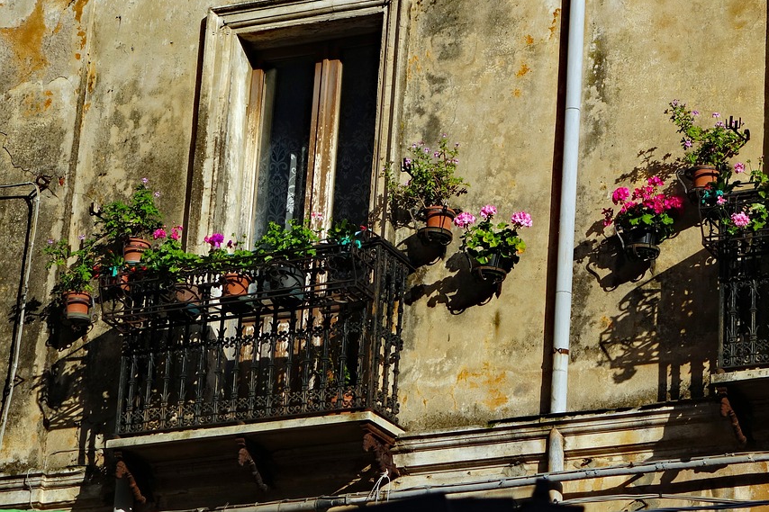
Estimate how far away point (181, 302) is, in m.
14.01
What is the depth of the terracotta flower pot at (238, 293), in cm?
1387.5
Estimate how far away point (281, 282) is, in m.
13.73
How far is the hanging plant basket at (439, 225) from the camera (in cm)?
1393.8
